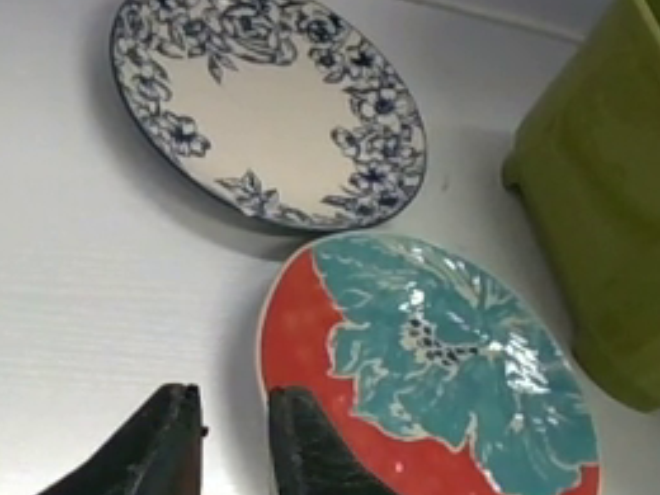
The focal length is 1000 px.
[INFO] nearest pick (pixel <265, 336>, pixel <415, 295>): pixel <265, 336>
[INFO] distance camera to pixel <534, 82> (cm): 82.4
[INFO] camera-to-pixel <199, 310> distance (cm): 52.3
